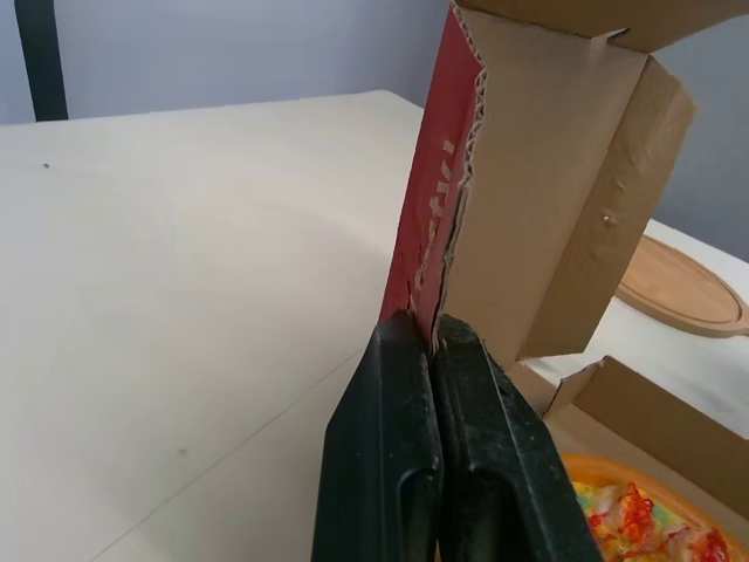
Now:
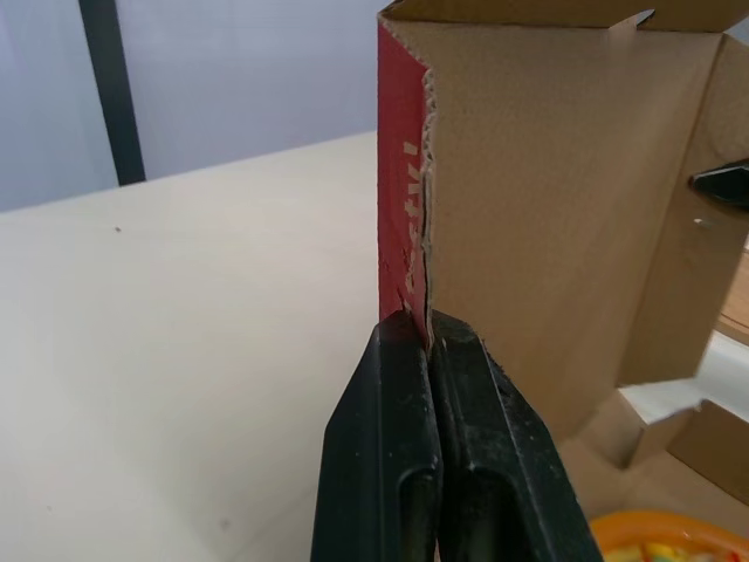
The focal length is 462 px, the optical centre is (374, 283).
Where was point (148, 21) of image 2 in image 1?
out of view
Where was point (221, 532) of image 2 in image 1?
[178, 460]
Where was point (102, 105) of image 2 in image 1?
[17, 29]
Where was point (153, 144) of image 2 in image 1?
[79, 82]
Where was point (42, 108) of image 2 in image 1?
out of view
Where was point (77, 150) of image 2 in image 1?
out of view
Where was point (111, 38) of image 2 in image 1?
out of view
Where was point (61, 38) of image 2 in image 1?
out of view
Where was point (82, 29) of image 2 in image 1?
out of view
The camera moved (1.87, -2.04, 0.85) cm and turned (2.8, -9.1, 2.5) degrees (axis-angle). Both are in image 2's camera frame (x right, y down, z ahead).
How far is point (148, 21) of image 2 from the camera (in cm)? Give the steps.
Same point in image 1: out of view, so can't triangulate
Estimated depth ≈ 61.3 cm
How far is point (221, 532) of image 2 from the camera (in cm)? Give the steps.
Same point in image 1: (178, 460)
Lens distortion: small
With the camera's turn undone = (178, 460) rotated by (-2.8, 9.1, -2.5) degrees = (265, 483)
Shift in y = 483 - 532 = -49 px
Pixels from centre = 483 - 283 = 200 px
Depth = (focal length * move down - pixels from centre * move ahead) / shift = (462 * (-2.04) - 200 * 0.85) / (-49) = (-942.48 - 170) / (-49) = -1112.48 / (-49) = 22.7 cm
